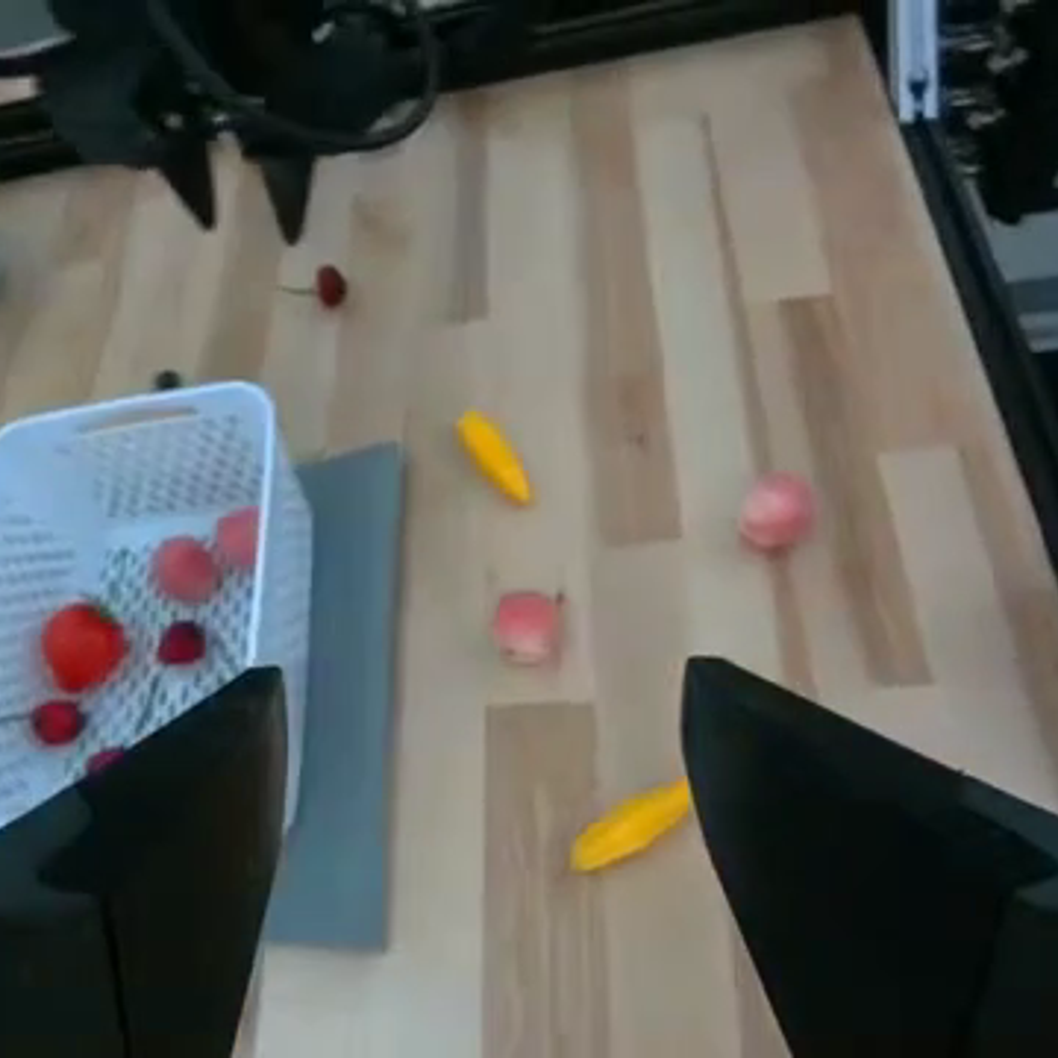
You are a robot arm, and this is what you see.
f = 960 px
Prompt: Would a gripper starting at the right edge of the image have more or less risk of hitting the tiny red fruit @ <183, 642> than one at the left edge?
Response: less

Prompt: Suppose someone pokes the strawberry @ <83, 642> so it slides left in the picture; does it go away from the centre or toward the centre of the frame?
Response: away from the centre

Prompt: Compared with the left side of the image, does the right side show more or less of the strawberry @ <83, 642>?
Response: less

